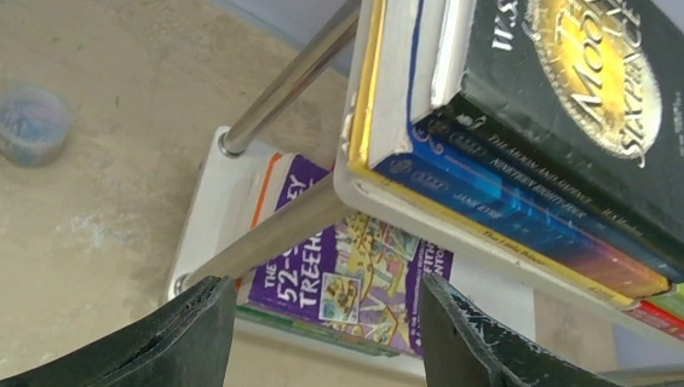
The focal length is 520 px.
[request] Depth reading at the point at (270,62)?
[reply] Maybe 70.6 cm.
[request] Tell me the distance from the viewpoint to the point at (219,338).
[reply] It's about 12.9 cm away.
[request] How far is it from the point at (147,312) over to the point at (79,12)?
[reply] I get 33.7 cm.
[request] How much is the distance from the point at (426,353) to the point at (467,360)?
[reply] It's about 4.4 cm.
[request] i need the depth for the point at (467,360)
[reply] About 8.8 cm.
[request] The point at (637,58) is how far from the point at (219,338)?
[reply] roughly 25.8 cm
